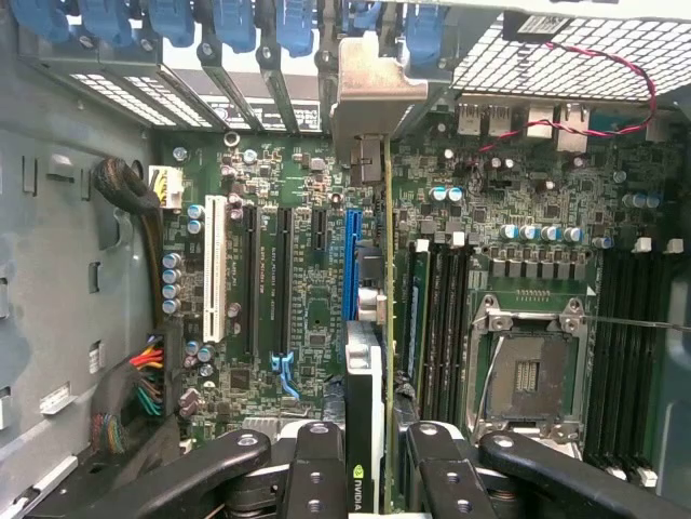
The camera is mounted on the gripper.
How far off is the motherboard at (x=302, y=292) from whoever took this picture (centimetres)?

About 26.3 centimetres

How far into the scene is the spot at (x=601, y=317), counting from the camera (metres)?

About 0.268 metres

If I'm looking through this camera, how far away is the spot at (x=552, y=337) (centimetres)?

About 26.9 centimetres

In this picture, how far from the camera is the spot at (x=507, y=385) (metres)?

About 0.271 metres

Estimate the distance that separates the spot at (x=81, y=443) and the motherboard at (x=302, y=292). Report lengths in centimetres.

About 13.5 centimetres

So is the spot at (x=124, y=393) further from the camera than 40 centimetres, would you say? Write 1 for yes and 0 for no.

0

